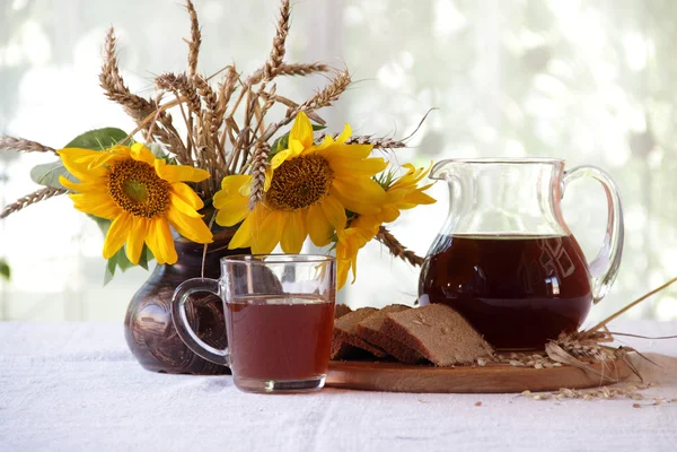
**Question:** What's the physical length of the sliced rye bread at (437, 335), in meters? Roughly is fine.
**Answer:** I'd say 0.1 m.

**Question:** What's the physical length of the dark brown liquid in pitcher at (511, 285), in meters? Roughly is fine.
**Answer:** I'd say 0.2 m.

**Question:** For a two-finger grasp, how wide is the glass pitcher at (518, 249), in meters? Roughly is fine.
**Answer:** It measures about 0.2 m.

